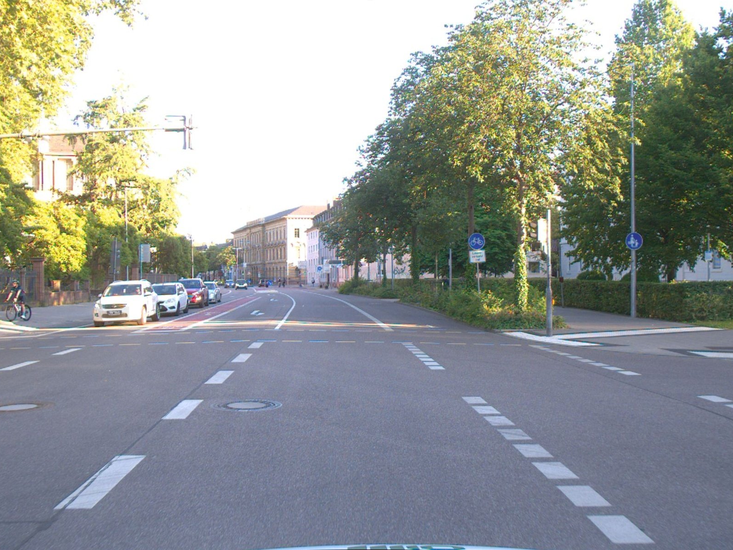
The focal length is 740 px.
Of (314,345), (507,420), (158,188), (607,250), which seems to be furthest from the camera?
(158,188)

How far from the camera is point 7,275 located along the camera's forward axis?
148 feet

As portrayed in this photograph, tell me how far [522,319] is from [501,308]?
1.25m

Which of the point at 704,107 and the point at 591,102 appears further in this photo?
the point at 704,107

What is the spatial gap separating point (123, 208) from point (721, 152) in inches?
2250

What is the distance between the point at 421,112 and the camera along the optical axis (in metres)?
21.8

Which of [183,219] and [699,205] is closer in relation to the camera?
[699,205]

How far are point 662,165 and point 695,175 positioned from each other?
118 centimetres

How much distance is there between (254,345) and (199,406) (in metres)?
8.41

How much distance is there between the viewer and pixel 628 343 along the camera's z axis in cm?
1795

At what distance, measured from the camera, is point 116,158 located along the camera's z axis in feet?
228

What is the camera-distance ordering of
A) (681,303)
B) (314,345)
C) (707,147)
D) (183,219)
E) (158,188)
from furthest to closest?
(183,219) > (158,188) > (707,147) > (681,303) > (314,345)

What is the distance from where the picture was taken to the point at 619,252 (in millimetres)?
32843

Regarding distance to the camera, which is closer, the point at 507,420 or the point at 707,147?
the point at 507,420

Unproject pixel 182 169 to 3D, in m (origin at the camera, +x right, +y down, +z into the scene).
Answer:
(-18.82, -10.23, 75.35)

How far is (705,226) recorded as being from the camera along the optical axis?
87.2 ft

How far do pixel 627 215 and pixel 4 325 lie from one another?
26.0 m

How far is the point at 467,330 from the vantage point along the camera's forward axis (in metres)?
22.7

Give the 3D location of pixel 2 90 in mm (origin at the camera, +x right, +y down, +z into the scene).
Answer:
(-11472, -5532, 23257)

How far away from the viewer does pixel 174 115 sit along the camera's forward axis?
20.3 m

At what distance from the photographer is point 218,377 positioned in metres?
11.4

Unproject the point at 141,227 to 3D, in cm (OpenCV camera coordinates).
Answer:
(-2289, -457, 7524)

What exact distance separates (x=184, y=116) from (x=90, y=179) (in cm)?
6066
